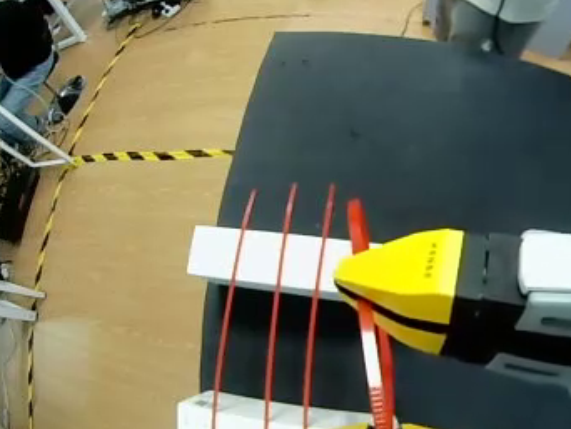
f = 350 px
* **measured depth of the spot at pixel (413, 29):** 158.5 cm.
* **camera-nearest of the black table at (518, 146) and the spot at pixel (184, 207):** The black table at (518, 146).
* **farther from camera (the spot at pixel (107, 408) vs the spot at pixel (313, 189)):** The spot at pixel (107, 408).
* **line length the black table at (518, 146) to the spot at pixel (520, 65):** 21.6 cm.
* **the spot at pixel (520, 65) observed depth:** 57.2 cm.
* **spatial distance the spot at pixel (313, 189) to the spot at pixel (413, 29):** 150.2 cm.
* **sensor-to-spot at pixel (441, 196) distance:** 51.2 cm.
